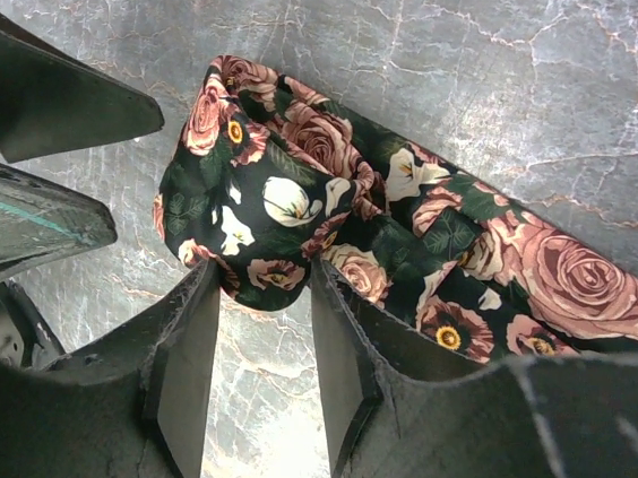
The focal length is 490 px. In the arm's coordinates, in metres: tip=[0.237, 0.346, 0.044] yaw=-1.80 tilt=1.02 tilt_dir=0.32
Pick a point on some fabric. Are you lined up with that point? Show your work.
Fabric: at (296, 184)
Going straight down, the gripper lands at: (263, 270)
Gap right in the picture: about 0.018 m
Gap up in the picture: about 0.026 m
Picture right, in the arm's axes = (cos(yaw), sin(yaw)) = (cos(-1.80), sin(-1.80)) = (-0.227, -0.974)
Picture up, in the arm's axes = (-sin(yaw), cos(yaw)) = (0.974, -0.227)
Move = gap right * picture right + gap up * picture up = 0.018 * (-0.227, -0.974) + 0.026 * (0.974, -0.227) = (0.021, -0.023) m
Target = tip + move = (0.237, 0.346) + (0.021, -0.023) = (0.258, 0.323) m
Length of the move = sqrt(0.021^2 + (-0.023)^2) = 0.031 m
Lined up (within 0.02 m)? 0.031 >= 0.02, so no
